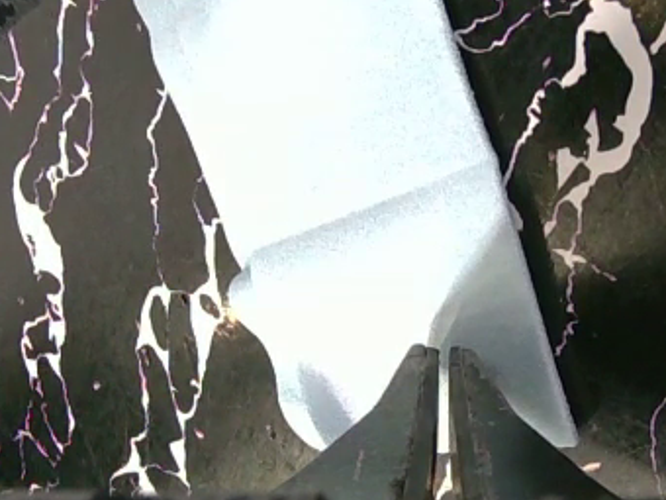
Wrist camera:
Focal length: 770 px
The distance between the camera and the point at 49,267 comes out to 226 millimeters.
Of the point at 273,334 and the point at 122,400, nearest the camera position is the point at 273,334.
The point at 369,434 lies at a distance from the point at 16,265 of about 169 millimeters.
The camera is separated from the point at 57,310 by 229 millimeters.
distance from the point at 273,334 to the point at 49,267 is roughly 81 millimeters
